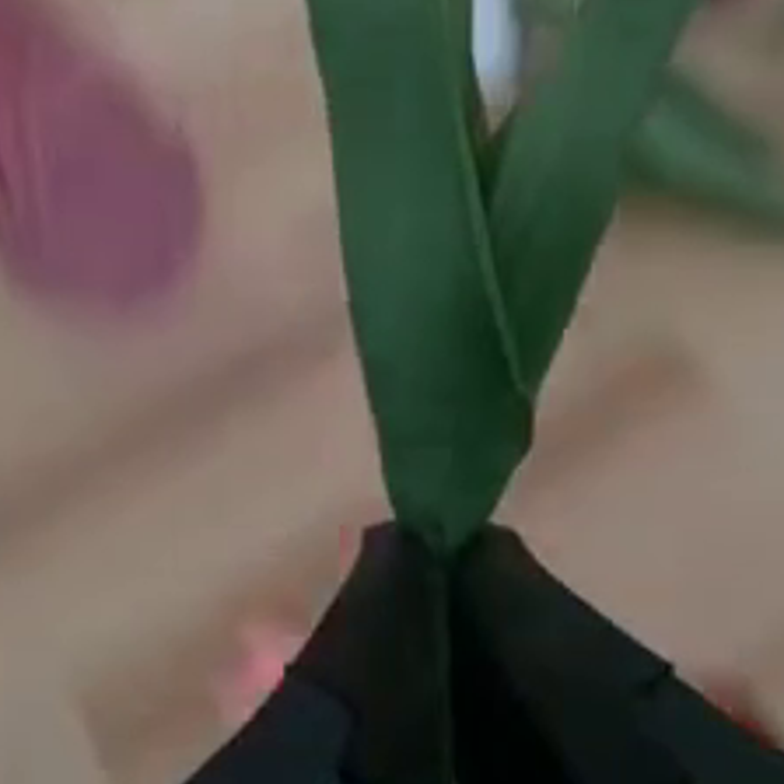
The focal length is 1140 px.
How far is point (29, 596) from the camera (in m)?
0.33
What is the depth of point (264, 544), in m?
0.33
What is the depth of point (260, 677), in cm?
31.3
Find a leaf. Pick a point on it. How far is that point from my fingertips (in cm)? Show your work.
Where the fingertips would meet: at (452, 579), depth: about 11.0 cm
Leaf: at (453, 411), depth: about 10.3 cm
Ahead = object depth - fingertip depth = 10.3 - 11.0 = -0.7 cm
Right of the fingertips: about 0.0 cm
Down from the fingertips: about -1.6 cm
Distance = sqrt(ahead^2 + right^2 + down^2) = sqrt((-0.7)^2 + 0.0^2 + (-1.6)^2) = 1.7 cm
